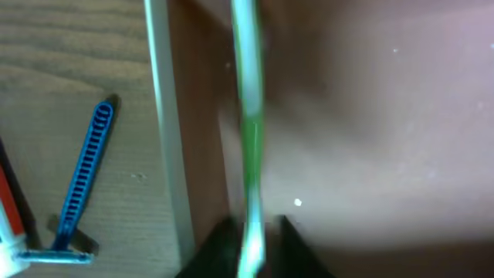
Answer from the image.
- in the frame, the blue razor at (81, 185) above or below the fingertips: above
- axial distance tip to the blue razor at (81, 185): 6.5 cm
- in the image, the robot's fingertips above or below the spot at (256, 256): above
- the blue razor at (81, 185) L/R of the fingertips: left
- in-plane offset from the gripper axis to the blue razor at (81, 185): 11.1 cm to the left, 2.9 cm down
